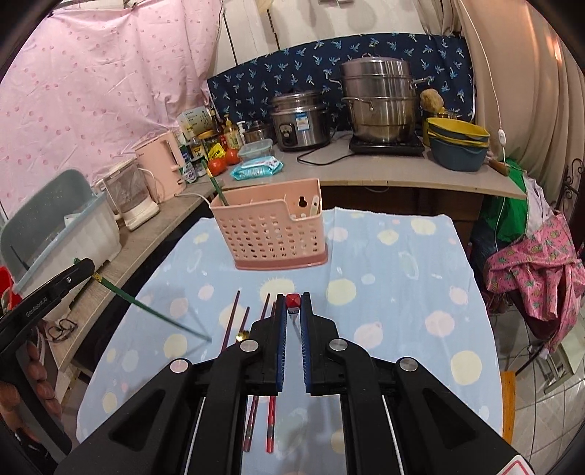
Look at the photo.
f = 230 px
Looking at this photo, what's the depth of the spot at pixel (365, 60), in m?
approximately 0.535 m
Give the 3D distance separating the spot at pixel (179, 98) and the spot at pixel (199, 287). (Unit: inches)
approximately 44.1 in
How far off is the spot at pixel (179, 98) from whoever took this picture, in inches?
approximately 36.6 in
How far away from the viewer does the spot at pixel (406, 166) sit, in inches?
approximately 25.5 in
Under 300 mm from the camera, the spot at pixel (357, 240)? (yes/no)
no
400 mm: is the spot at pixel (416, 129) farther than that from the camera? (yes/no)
yes
